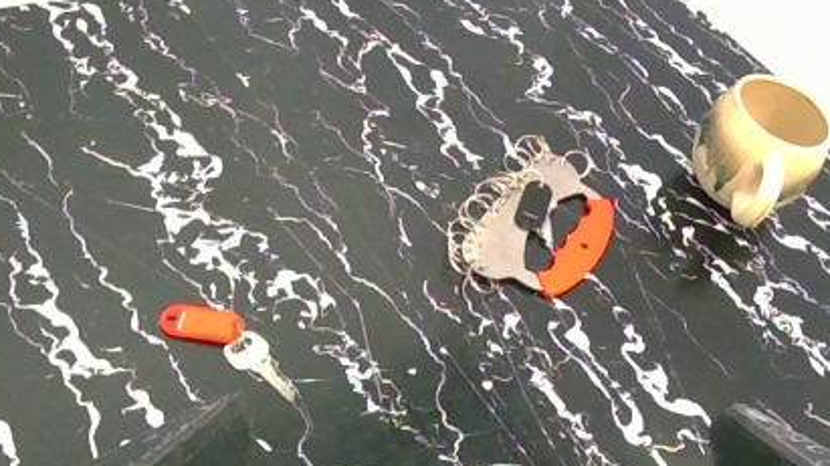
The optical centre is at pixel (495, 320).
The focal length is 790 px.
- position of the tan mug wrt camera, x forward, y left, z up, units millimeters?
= 594, -203, 136
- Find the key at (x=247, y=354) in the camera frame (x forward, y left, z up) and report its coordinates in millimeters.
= 473, 149, -20
